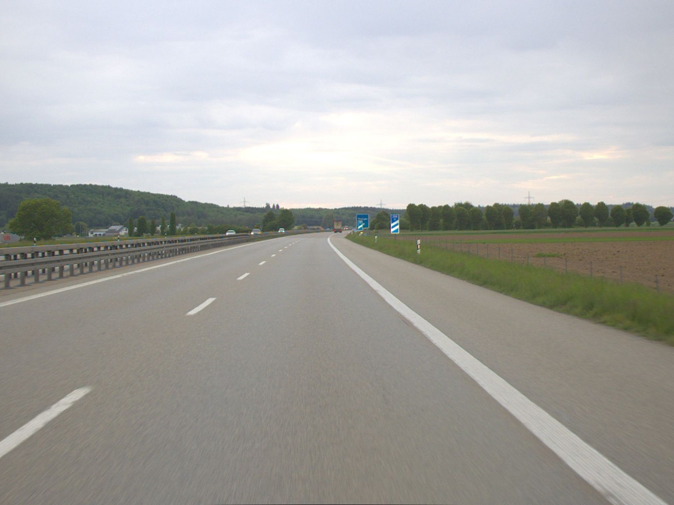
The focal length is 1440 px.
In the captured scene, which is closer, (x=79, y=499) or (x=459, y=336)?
(x=79, y=499)

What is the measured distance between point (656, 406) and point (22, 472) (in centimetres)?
598

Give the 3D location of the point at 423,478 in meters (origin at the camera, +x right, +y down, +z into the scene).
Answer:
(0.53, 1.38, 8.87)

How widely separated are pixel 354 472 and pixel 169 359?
7914 mm

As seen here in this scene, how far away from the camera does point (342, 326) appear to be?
22232 millimetres

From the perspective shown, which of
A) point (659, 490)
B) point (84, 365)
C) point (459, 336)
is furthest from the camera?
point (459, 336)

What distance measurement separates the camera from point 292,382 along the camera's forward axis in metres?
14.2

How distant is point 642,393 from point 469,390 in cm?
161

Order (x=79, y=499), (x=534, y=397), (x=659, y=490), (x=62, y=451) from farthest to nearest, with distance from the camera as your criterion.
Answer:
(x=534, y=397)
(x=62, y=451)
(x=659, y=490)
(x=79, y=499)

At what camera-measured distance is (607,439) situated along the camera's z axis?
1054cm

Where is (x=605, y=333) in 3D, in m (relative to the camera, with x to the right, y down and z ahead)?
(3.98, 1.19, 21.47)

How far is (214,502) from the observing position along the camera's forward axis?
799cm

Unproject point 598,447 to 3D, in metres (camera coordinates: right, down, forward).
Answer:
(1.85, 1.37, 10.24)

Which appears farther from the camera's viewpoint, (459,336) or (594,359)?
(459,336)

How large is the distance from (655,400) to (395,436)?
11.3 ft

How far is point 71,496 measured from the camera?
8.13 m

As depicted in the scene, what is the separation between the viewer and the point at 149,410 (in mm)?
12094

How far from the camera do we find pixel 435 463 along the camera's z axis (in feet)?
31.0

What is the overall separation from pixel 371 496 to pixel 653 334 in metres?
13.4

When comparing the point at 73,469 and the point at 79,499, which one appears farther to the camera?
the point at 73,469

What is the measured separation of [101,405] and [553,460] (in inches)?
171

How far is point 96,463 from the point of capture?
30.6 feet

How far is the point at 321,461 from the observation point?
9.57 m
